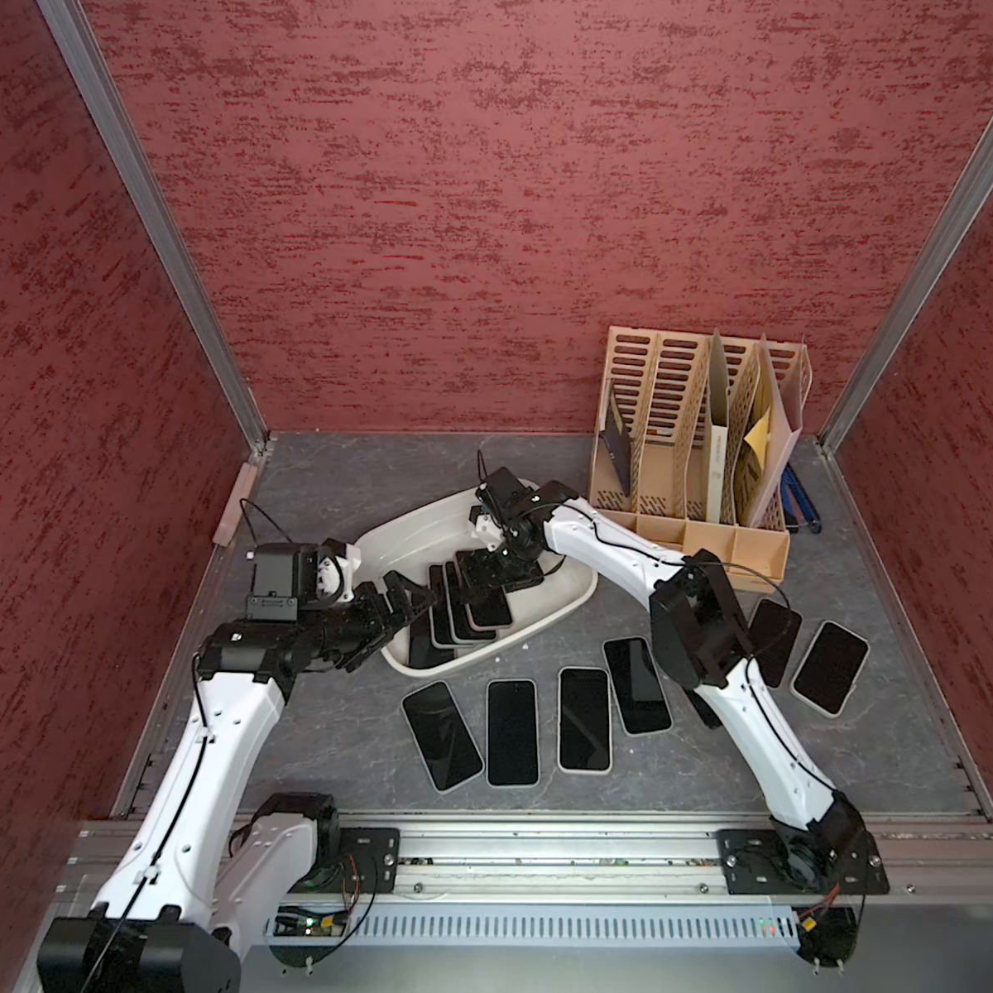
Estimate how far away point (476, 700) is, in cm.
89.1
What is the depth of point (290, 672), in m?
0.548
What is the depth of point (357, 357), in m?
1.122
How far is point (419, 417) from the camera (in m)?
1.243
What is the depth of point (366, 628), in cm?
68.2
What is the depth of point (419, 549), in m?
1.045
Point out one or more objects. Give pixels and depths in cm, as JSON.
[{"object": "dark blue booklet", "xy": [616, 436], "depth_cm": 113.5}]
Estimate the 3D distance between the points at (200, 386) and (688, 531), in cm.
88.4
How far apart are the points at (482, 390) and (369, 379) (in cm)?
22.1
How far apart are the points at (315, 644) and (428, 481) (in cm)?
56.7
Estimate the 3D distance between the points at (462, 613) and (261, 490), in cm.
49.1
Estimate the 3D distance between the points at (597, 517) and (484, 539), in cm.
25.3
